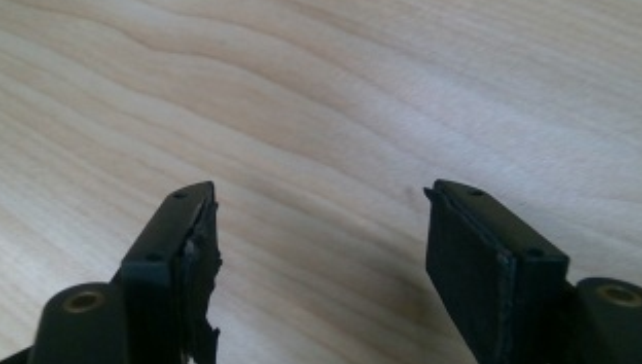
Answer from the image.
1. How far do you reckon pixel (136, 17) is from pixel (247, 155) (cm)? Number only.
6.4
2. Estimate the camera's range to pixel (136, 17). Give it in cm. Number only.
14.6
3. Estimate how far from the lens pixel (247, 155) is. Give it in cm. Number only.
13.2
4. Where along the depth axis is pixel (223, 142), counting from the camera (cm)? Number only.
13.4
5. How much is the distance from pixel (319, 210) to pixel (223, 142) (cm)? Number only.
3.6
6. Pixel (319, 210) — depth (cm)? Number only.
12.8
7. Please report the distance between the lens and pixel (369, 352). Give it in cm. Number only.
11.8
